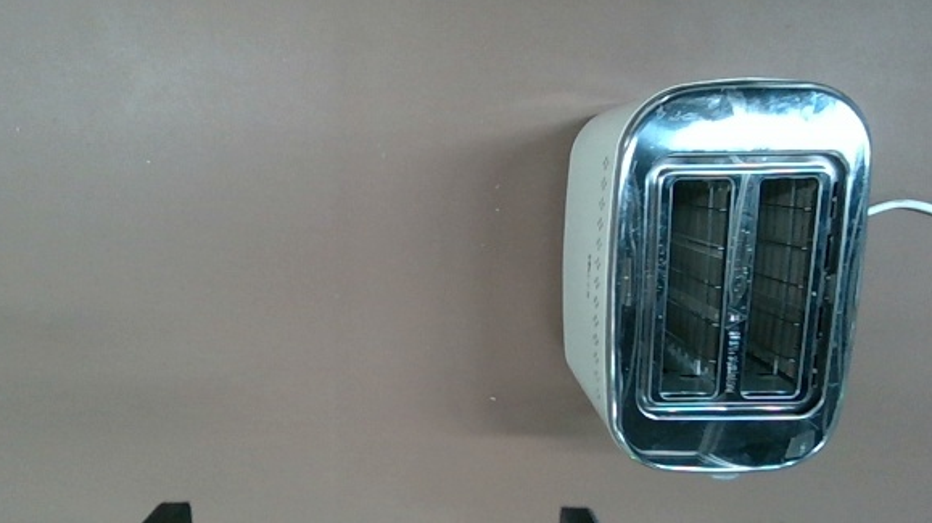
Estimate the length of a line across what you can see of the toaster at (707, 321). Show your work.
Real span ~ 25.0 cm
Opposite edges: (696, 471), (725, 81)
Apparent span = sqrt((725 - 696)**2 + (471 - 81)**2) = 391 px
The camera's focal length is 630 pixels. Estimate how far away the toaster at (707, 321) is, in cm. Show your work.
Depth = focal length * real span / apparent span = 630 * 25.0 / 391 = 40.3 cm
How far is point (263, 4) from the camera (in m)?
0.53
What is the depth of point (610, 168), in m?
0.39
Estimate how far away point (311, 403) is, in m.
0.60
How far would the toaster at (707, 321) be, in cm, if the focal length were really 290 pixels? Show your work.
Depth = focal length * real span / apparent span = 290 * 25.0 / 391 = 18.5 cm
